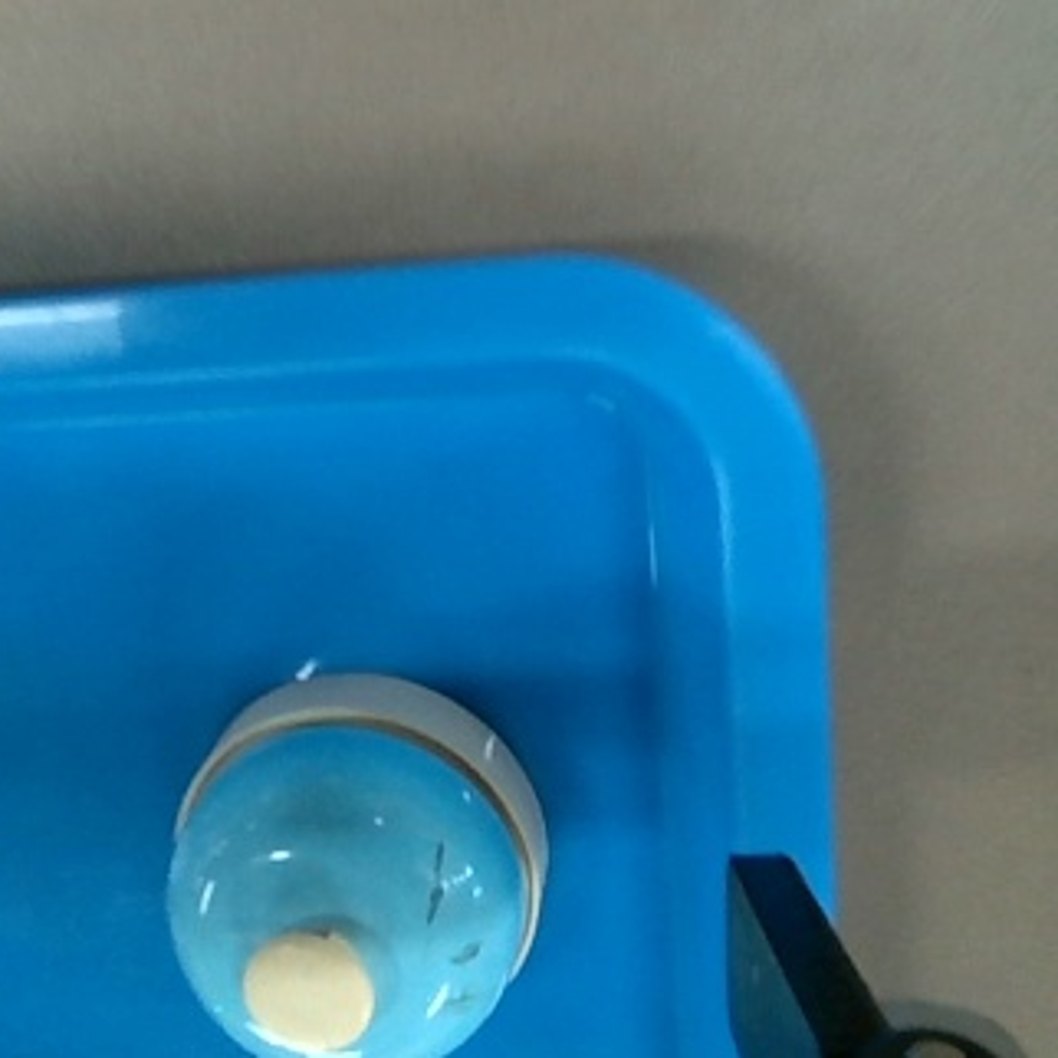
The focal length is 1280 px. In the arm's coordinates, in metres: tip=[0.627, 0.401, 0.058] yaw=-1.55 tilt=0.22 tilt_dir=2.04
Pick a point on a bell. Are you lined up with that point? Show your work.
Bell: pixel (356, 869)
Going straight down, the gripper lands at: (411, 746)
Error right in the image ≈ -0.005 m
Error up in the image ≈ -0.014 m
Image right, in the arm's axes = (cos(yaw), sin(yaw)) = (cos(-1.55), sin(-1.55)) = (0.021, -1.000)
Image up, in the arm's axes = (-sin(yaw), cos(yaw)) = (1.000, 0.021)
Move = error right · image right + error up · image up = -0.005 · (0.021, -1.000) + (-0.014) · (1.000, 0.021) = (-0.014, 0.005) m
Target = tip + move = (0.627, 0.401) + (-0.014, 0.005) = (0.613, 0.406) m
Length of the move = √((-0.014)² + 0.005²) = 0.015 m
Lined up (within 0.02 m)? 0.015 < 0.02, so yes
